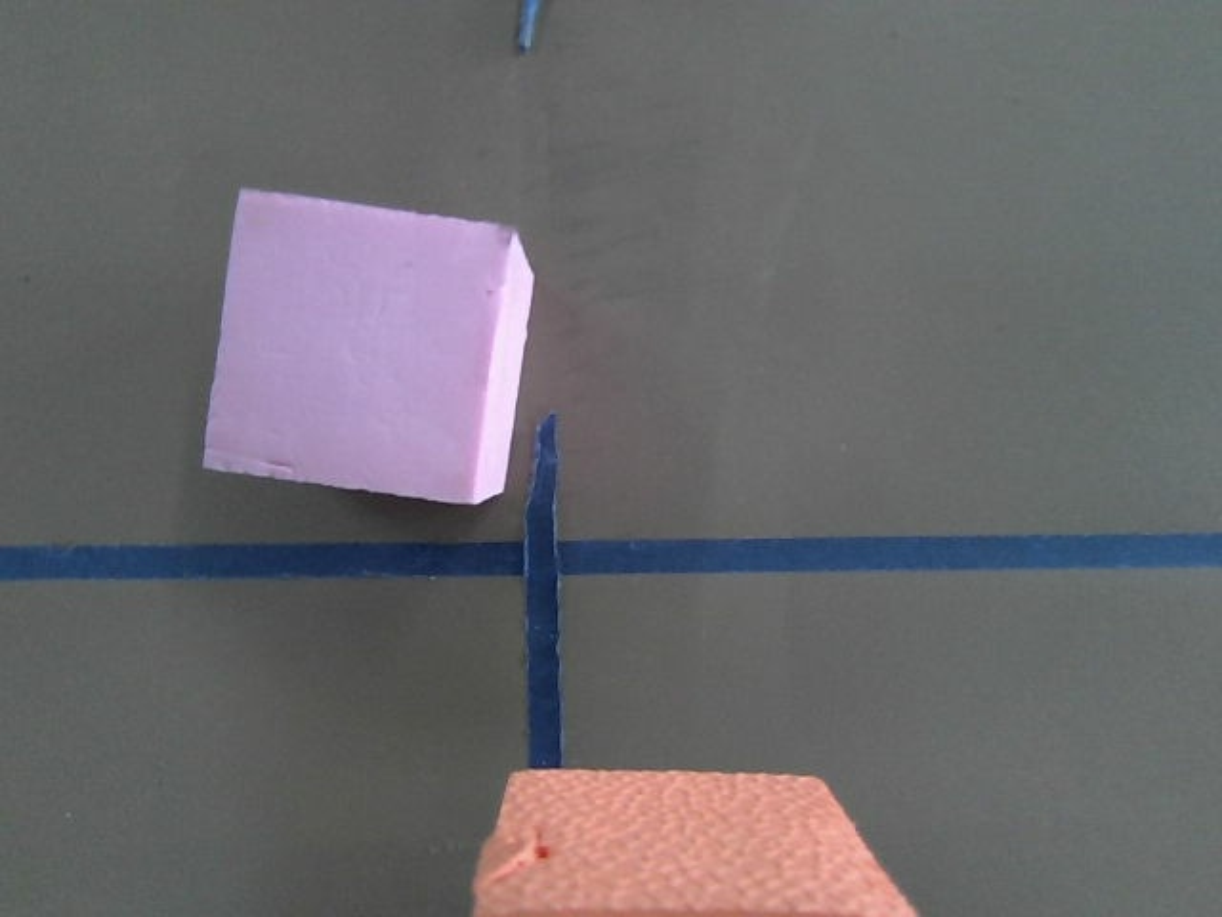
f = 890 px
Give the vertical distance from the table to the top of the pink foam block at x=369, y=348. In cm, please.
around 6.0 centimetres
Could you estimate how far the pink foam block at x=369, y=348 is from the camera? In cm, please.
around 20.1 centimetres
